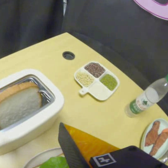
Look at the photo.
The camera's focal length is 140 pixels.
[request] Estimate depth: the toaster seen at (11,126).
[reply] 18.3 cm
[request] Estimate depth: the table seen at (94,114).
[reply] 43.8 cm
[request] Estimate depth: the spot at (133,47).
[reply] 60.3 cm
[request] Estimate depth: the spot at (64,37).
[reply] 66.4 cm
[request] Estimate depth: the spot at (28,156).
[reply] 28.6 cm
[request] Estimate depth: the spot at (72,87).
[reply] 47.4 cm
